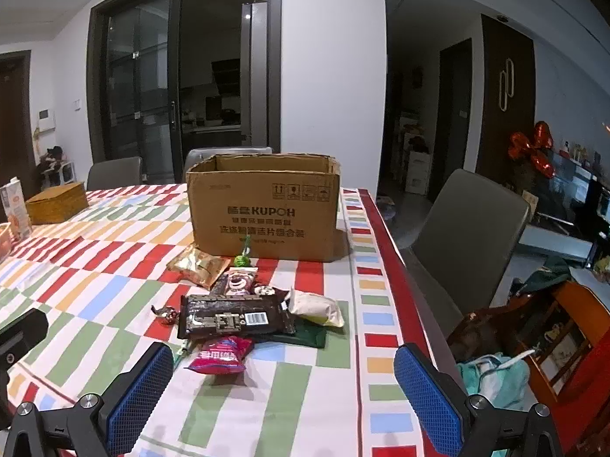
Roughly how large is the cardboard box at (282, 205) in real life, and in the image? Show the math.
Physical size ≈ 23.0 cm
Edge pixels: (188, 201), (337, 208)
Apparent size = √((337 − 188)² + (208 − 201)²) = 149 px
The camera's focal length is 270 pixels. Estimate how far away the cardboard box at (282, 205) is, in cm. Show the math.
Distance = focal length × physical size / apparent size = 270 × 23.0 / 149 = 41.7 cm
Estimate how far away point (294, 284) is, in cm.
39.1
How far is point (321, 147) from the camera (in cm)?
146.9
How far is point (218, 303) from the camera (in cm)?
29.7
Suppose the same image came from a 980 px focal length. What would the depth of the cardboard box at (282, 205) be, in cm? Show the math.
Distance = focal length × physical size / apparent size = 980 × 23.0 / 149 = 151.3 cm
